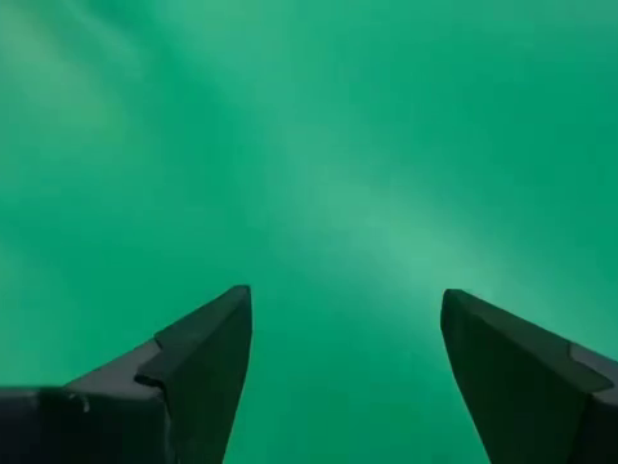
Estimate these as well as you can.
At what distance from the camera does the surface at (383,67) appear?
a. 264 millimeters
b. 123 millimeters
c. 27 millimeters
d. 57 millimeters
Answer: a
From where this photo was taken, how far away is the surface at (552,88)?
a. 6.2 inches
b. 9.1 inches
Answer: b
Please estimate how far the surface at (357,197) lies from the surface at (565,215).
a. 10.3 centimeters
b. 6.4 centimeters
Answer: a
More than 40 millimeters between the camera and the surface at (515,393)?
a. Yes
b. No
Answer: a
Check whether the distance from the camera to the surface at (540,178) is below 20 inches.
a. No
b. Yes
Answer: b
